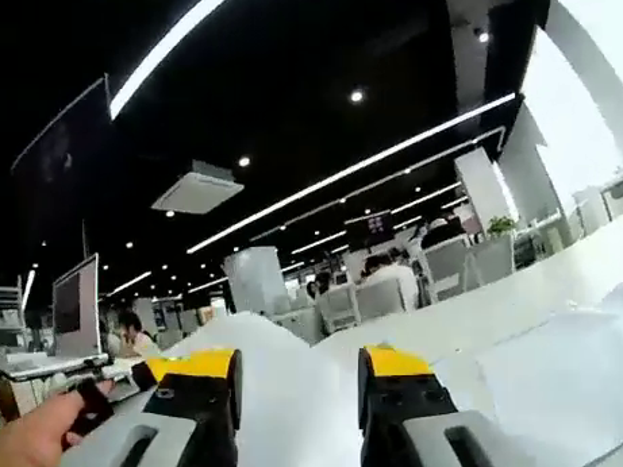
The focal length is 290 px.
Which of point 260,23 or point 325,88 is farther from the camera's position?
point 325,88

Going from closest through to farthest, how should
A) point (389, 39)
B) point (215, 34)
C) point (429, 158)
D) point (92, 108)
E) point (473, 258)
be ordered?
point (92, 108), point (473, 258), point (215, 34), point (389, 39), point (429, 158)

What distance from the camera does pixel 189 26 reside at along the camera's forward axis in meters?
1.299

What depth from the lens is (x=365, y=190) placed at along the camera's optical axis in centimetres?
586.1

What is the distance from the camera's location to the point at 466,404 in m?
0.245

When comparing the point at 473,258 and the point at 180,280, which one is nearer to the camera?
the point at 473,258

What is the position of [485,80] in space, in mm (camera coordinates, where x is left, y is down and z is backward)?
(-2570, -2185, -3123)

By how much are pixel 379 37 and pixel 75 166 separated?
273.6 centimetres

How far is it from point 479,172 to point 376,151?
95.68 inches

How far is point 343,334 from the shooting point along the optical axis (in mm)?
1048

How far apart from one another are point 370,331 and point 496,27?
3.525 m

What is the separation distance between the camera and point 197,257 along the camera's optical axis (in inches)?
235.95

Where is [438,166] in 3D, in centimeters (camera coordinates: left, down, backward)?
(-279.3, -143.7, -568.0)

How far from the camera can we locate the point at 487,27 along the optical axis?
209.8 cm

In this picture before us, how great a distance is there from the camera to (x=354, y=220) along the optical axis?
10.111 ft

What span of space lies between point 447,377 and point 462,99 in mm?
4397

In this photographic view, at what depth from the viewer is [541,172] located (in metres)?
3.779

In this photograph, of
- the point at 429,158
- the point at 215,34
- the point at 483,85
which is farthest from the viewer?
the point at 429,158

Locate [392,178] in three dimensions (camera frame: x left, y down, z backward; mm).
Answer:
(-1689, -1124, -5673)

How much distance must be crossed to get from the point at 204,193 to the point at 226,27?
84.91 inches

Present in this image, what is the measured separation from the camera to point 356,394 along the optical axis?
412 millimetres

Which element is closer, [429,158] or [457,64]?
[457,64]

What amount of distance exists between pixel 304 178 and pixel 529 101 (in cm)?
413.0
